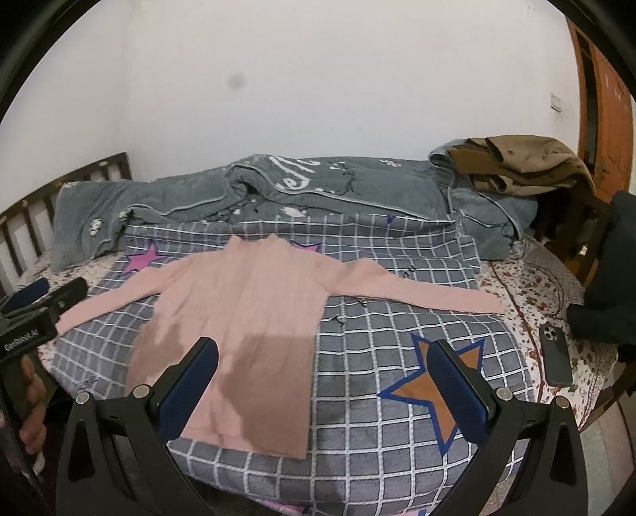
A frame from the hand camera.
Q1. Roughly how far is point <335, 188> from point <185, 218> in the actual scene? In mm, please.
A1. approximately 457 mm

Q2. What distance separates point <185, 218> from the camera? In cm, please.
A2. approximately 64.3 cm

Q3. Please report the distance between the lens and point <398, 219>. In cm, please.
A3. approximately 60.8 cm

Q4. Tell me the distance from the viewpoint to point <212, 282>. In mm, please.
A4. approximately 494 mm

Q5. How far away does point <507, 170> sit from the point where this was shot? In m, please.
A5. approximately 0.485 m

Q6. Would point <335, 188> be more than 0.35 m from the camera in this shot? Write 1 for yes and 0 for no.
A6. 1

